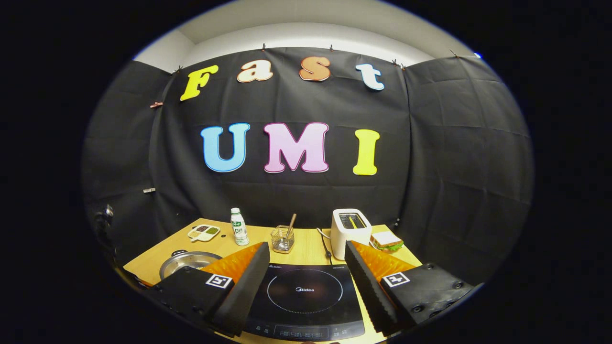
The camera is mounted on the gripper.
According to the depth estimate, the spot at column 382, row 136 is 897 mm from the camera.
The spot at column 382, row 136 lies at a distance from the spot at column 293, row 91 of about 663 mm.
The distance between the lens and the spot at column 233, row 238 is 678 mm.
